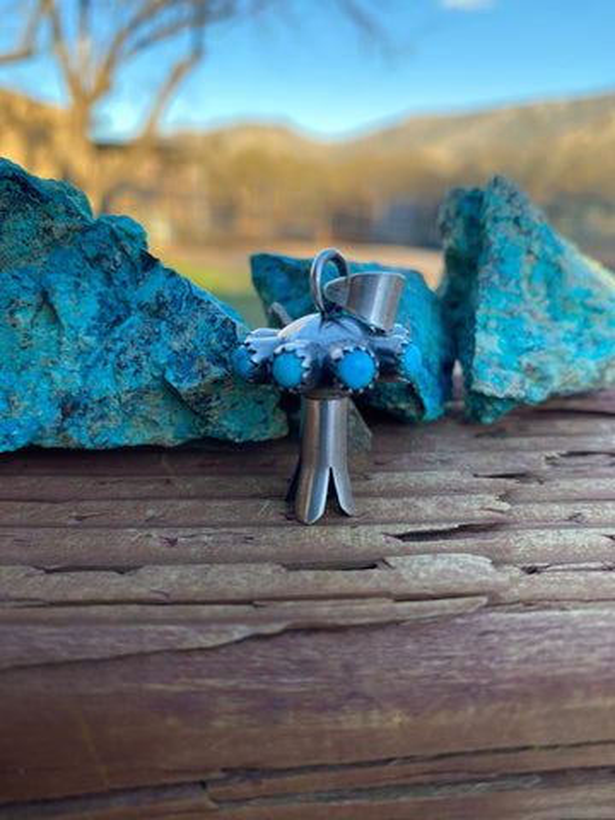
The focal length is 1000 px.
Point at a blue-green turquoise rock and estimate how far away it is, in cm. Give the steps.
Location: (410, 315)
Opposite edges: (258, 253), (450, 381)
Span in the image = √((450 − 258)² + (381 − 253)²) = 231 px
Real span ≈ 4.1 cm
Depth = focal length × real span / span in the image = 1000 × 4.1 / 231 = 17.7 cm
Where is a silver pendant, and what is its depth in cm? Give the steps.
Location: (330, 371)
Opposite edges: (299, 518), (344, 258)
Span in the image = √((344 − 299)² + (518 − 258)²) = 264 px
Real span ≈ 3.6 cm
Depth = focal length × real span / span in the image = 1000 × 3.6 / 264 = 13.6 cm
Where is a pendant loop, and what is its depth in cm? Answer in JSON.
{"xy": [318, 277], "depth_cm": 13.5}
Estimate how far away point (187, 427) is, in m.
0.157
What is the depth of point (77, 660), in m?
0.116
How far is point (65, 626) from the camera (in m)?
0.119
